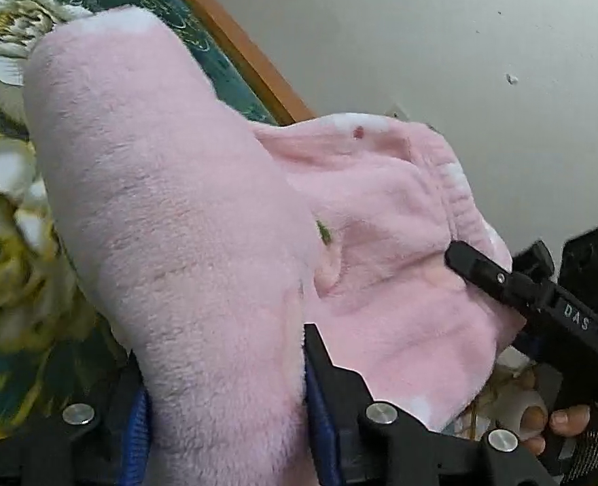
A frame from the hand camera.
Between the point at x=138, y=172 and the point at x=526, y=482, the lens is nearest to the point at x=526, y=482.
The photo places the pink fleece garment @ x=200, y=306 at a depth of 9.2 cm.
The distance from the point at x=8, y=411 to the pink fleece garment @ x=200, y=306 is 15.9 cm.
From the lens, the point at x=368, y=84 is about 165.2 cm away.
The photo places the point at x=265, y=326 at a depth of 9.9 cm.
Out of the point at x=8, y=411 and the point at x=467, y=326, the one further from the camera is the point at x=467, y=326.
